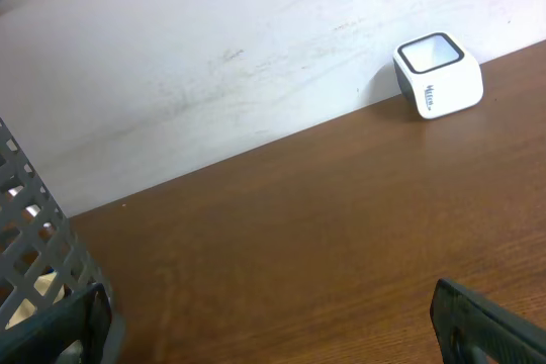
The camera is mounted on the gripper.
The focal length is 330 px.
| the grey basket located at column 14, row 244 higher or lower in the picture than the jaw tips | Higher. |
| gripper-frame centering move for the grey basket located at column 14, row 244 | Left 19 centimeters, down 7 centimeters. |
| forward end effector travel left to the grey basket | 12 centimeters. |
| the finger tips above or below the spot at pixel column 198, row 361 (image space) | Above. |
